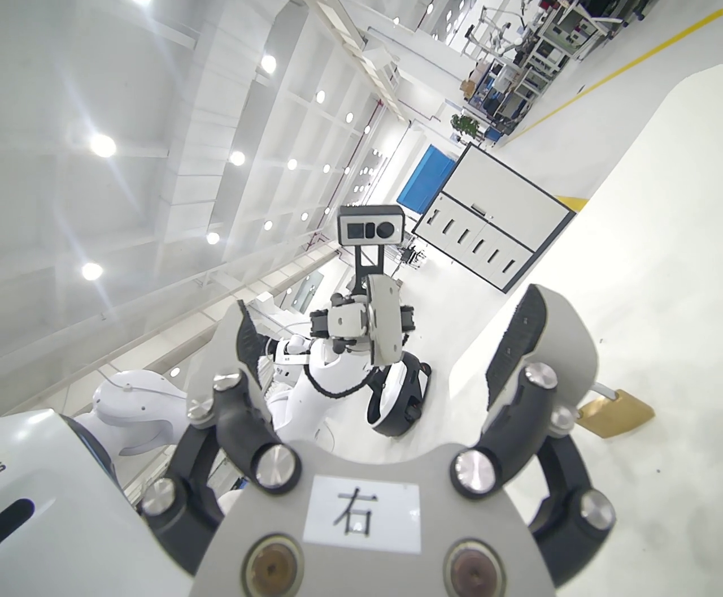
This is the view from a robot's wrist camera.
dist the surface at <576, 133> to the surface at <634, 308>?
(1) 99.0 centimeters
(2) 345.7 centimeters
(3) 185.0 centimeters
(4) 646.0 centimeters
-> (2) 345.7 centimeters
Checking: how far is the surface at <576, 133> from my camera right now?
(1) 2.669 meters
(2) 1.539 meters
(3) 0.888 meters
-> (1) 2.669 meters
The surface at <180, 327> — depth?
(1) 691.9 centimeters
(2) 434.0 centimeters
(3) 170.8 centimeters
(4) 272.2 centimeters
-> (2) 434.0 centimeters
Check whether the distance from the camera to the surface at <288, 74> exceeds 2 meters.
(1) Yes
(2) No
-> (1) Yes
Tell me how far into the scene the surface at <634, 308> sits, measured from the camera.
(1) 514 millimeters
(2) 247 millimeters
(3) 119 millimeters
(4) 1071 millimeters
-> (2) 247 millimeters
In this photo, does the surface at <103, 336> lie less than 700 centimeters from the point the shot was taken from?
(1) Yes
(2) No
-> (1) Yes
